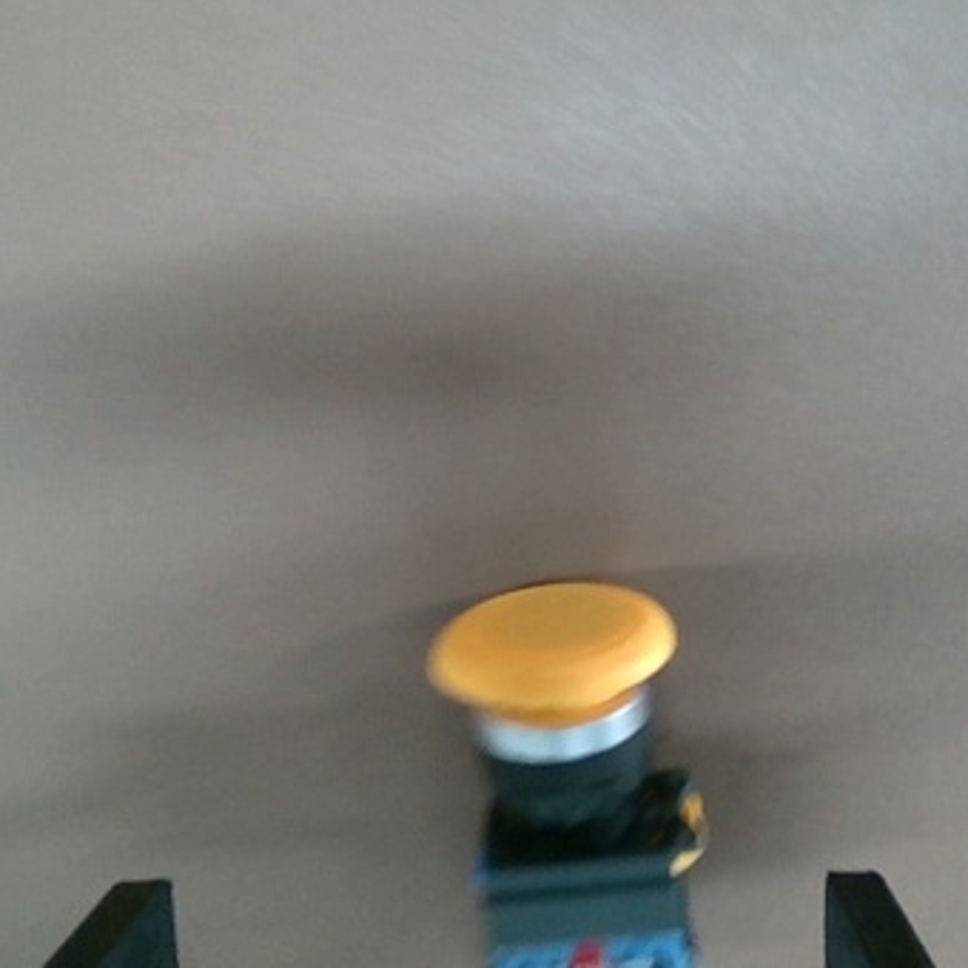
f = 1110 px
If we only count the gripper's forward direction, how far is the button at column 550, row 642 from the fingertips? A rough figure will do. 2cm
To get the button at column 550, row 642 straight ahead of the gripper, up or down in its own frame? up
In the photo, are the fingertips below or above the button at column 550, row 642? below
